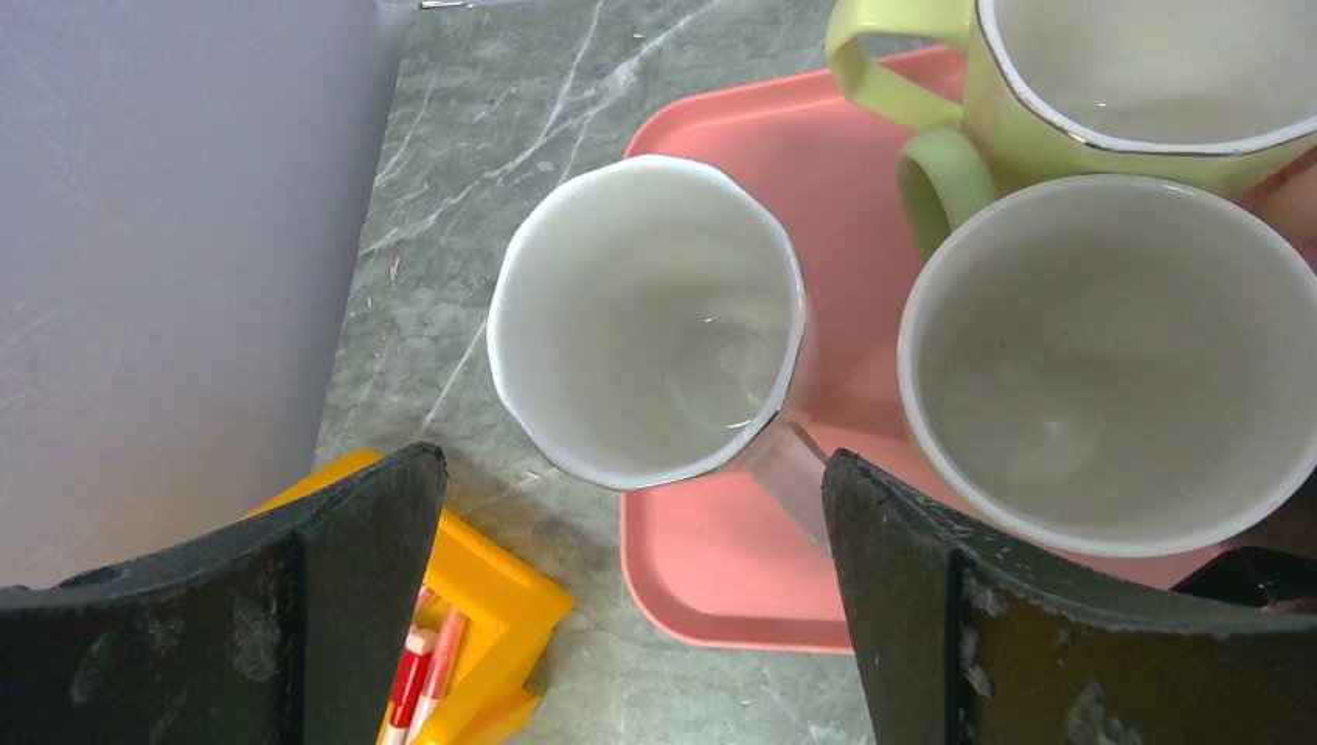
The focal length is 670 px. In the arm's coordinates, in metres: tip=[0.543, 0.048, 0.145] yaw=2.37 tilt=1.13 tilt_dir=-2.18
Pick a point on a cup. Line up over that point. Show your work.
Cup: pixel (651, 326)
Going straight down, the gripper lands at: (655, 462)
Error right in the picture ≈ -0.025 m
Error up in the picture ≈ 0.056 m
Picture right, in the arm's axes = (cos(yaw), sin(yaw)) = (cos(2.37), sin(2.37)) = (-0.717, 0.697)
Picture up, in the arm's axes = (-sin(yaw), cos(yaw)) = (-0.697, -0.717)
Move = error right × picture right + error up × picture up = -0.025 × (-0.717, 0.697) + 0.056 × (-0.697, -0.717) = (-0.021, -0.058) m
Goal = tip + move = (0.543, 0.048) + (-0.021, -0.058) = (0.522, -0.010) m
Distance to move = √((-0.021)² + (-0.058)²) = 0.062 m
Already lined up (within 0.02 m)? 0.062 ≥ 0.02, so no
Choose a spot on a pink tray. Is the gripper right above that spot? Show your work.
Pink tray: pixel (729, 581)
Going straight down, the gripper lands at: (655, 462)
Error right in the picture ≈ -0.005 m (as if seen from straight overhead; perspective puts the point's pixel right of the landing spot)
Error up in the picture ≈ -0.037 m
Picture right, in the arm's axes = (cos(yaw), sin(yaw)) = (cos(2.37), sin(2.37)) = (-0.717, 0.697)
Picture up, in the arm's axes = (-sin(yaw), cos(yaw)) = (-0.697, -0.717)
Move = error right × picture right + error up × picture up = -0.005 × (-0.717, 0.697) + (-0.037) × (-0.697, -0.717) = (0.029, 0.023) m
Goal = tip + move = (0.543, 0.048) + (0.029, 0.023) = (0.572, 0.071) m
Distance to move = √(0.029² + 0.023²) = 0.037 m
Lined up (within 0.02 m)? 0.037 ≥ 0.02, so no
